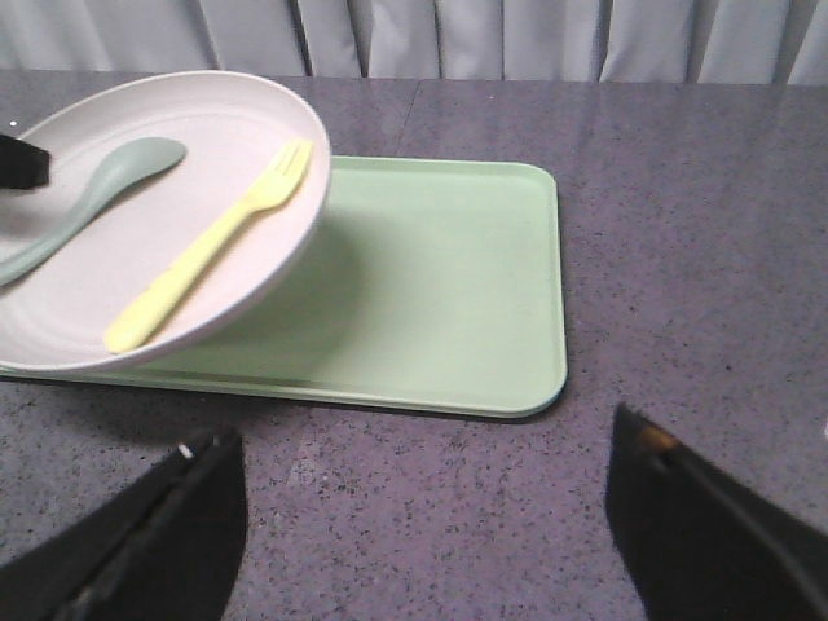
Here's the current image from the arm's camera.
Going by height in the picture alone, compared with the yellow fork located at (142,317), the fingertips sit lower.
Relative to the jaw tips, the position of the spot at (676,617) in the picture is lower.
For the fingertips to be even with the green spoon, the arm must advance 32 centimetres.
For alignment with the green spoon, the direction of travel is left.
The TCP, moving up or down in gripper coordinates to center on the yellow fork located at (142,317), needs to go 6 centimetres down.
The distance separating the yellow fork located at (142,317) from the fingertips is 27 centimetres.
